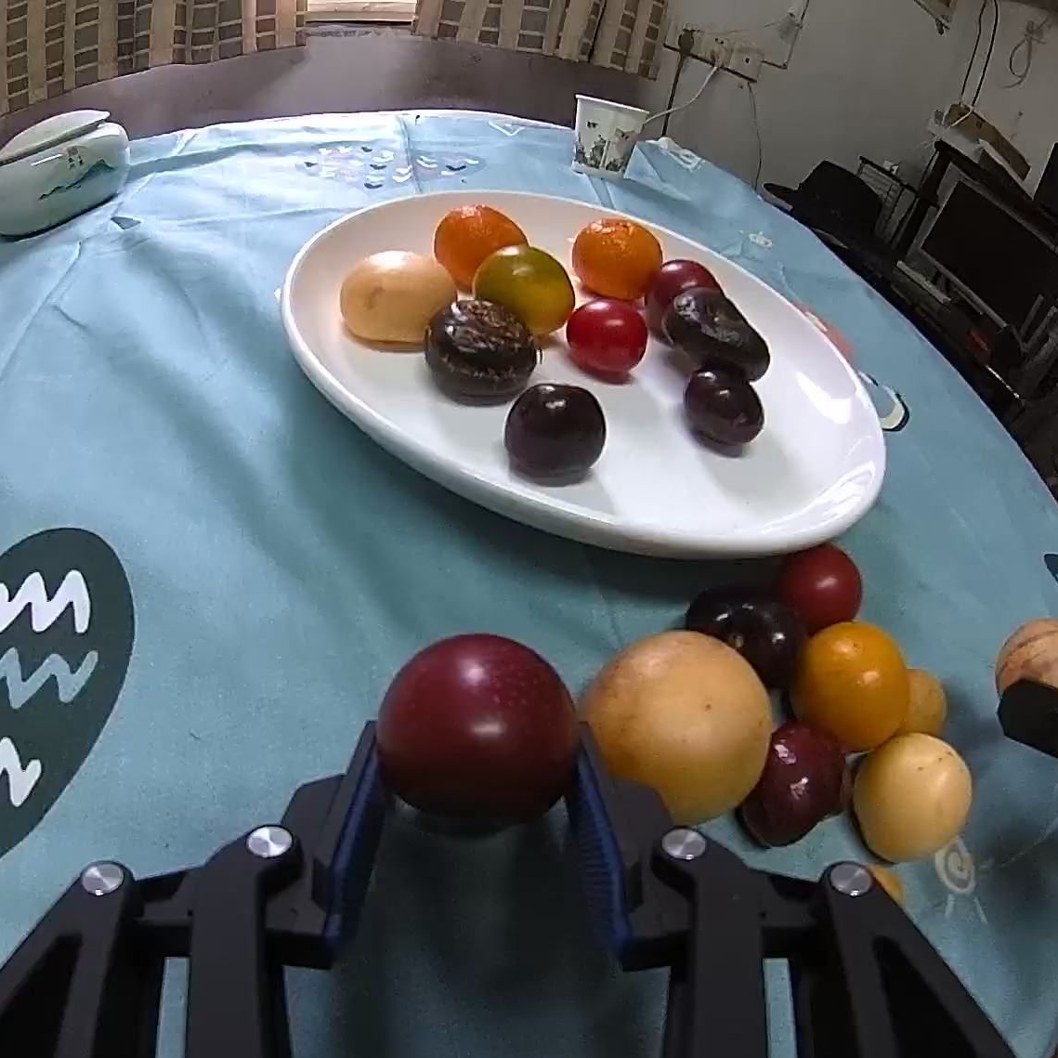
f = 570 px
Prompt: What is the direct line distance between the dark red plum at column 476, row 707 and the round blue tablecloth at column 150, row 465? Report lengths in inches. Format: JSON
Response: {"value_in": 6}

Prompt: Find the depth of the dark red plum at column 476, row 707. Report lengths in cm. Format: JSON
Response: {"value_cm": 10}

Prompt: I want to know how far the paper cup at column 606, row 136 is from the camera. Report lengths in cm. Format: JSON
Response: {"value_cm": 40}

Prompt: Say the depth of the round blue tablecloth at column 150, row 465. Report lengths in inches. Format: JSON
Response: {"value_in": 7}

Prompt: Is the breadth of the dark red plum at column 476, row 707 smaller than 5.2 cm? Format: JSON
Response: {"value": true}

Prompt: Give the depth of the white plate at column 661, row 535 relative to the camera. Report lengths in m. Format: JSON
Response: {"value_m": 0.13}

